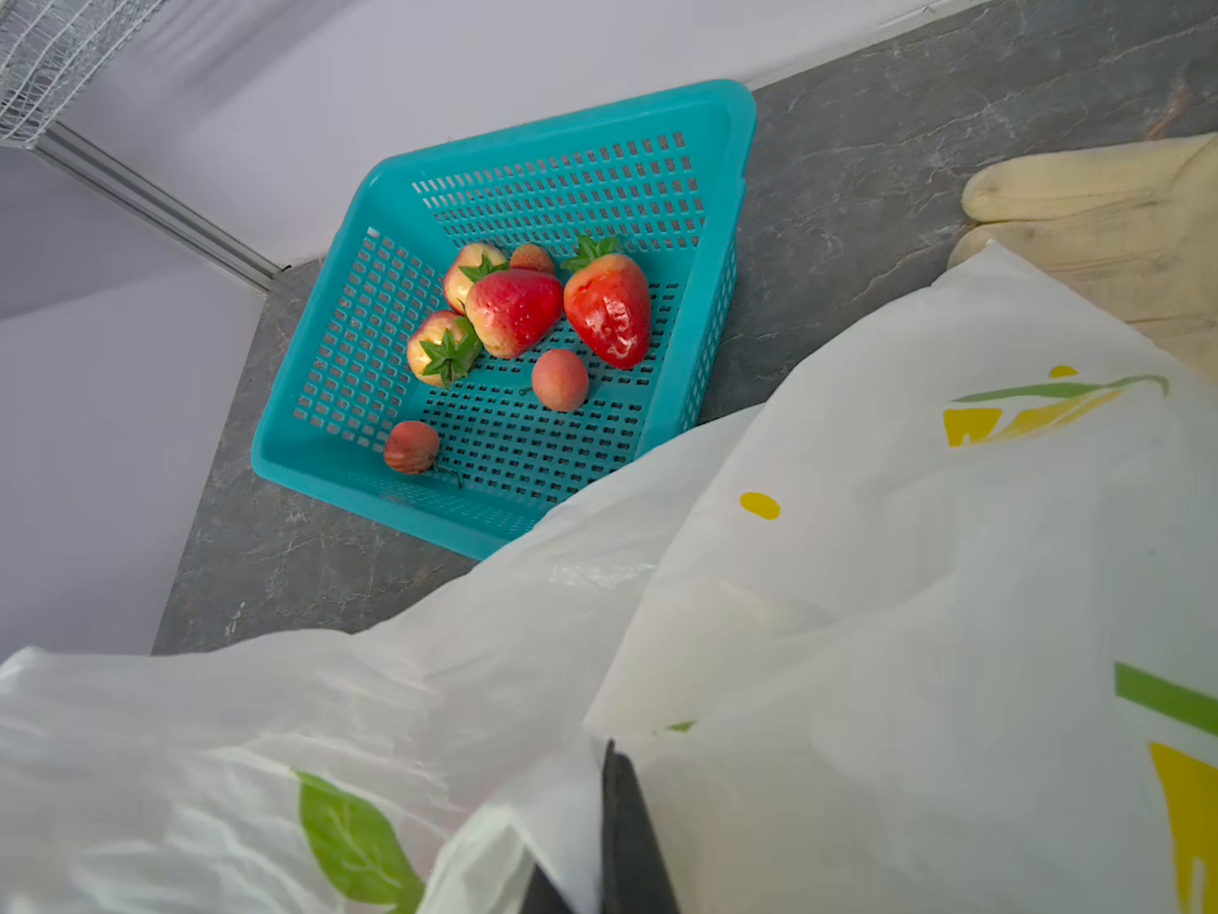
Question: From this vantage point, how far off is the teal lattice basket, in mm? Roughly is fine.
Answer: 354

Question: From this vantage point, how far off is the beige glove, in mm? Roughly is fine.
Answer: 248

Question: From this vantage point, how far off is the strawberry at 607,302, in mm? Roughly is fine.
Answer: 372

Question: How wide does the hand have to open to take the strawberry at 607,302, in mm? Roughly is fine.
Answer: 60

